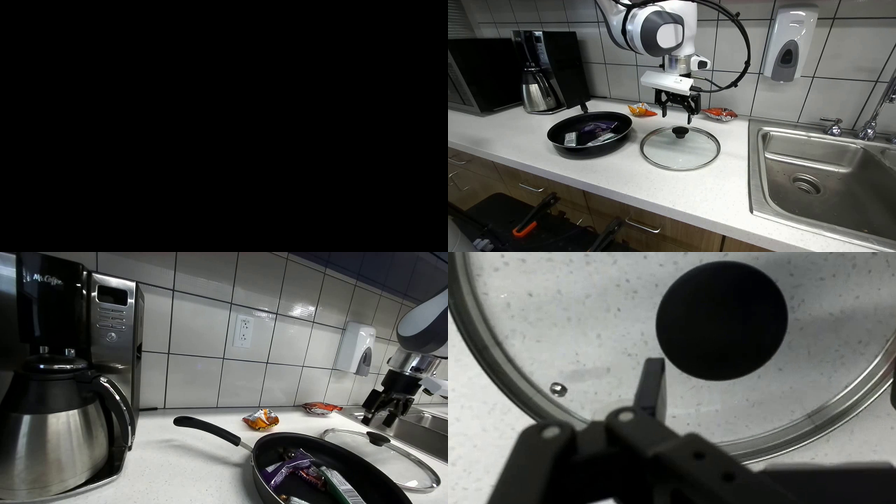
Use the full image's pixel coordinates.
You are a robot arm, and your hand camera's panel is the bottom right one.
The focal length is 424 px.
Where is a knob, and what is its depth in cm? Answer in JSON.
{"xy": [722, 321], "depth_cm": 18.2}
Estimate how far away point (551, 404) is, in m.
0.272
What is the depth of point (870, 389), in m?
0.290
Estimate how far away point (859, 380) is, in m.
0.288
